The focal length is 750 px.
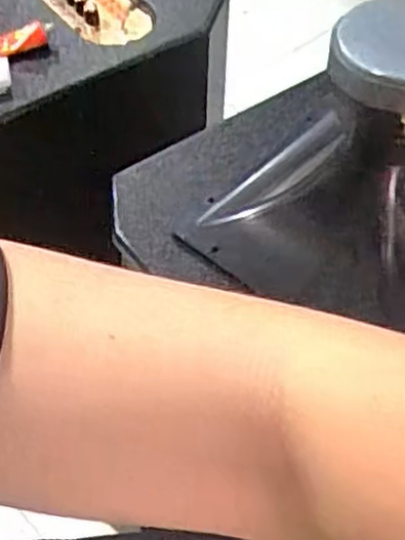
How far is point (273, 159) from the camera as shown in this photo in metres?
0.56

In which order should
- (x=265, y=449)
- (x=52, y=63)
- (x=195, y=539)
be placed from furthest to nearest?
(x=52, y=63), (x=195, y=539), (x=265, y=449)

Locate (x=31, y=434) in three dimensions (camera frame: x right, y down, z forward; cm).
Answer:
(-4.8, 4.6, 20.5)

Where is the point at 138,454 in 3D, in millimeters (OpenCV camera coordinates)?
(-18, 52, 209)

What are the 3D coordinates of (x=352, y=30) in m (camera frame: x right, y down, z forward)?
(0.079, -0.128, 0.413)

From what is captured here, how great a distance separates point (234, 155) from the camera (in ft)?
1.87

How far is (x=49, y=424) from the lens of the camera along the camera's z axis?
0.20 m

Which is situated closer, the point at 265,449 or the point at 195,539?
the point at 265,449

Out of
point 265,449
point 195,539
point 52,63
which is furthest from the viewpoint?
point 52,63

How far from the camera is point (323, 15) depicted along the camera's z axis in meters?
1.78

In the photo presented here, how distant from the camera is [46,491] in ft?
0.72

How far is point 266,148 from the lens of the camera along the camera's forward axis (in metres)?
0.57

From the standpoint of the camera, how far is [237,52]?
1.77 meters

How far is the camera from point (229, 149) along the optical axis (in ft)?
1.89

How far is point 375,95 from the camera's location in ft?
1.34

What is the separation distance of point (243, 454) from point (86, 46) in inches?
20.54

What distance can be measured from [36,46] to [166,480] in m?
0.51

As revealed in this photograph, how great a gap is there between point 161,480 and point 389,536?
0.206ft

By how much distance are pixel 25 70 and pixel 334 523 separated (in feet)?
1.68

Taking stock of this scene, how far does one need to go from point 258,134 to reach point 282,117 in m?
0.02

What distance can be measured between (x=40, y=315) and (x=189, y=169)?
36.9 cm
